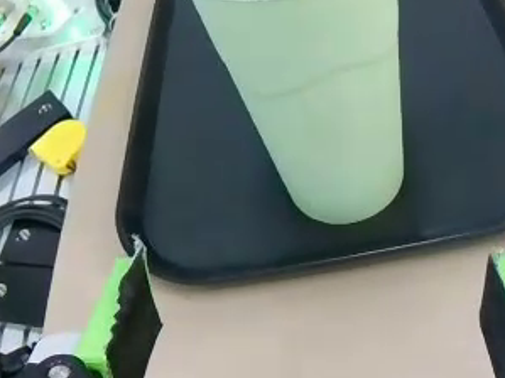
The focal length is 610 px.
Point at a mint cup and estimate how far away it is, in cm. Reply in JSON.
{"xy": [301, 59], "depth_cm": 22.7}
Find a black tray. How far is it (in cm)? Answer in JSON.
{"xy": [490, 86], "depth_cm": 36.8}
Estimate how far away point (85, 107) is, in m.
0.672
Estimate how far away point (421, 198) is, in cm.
32.3
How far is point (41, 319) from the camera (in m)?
0.465
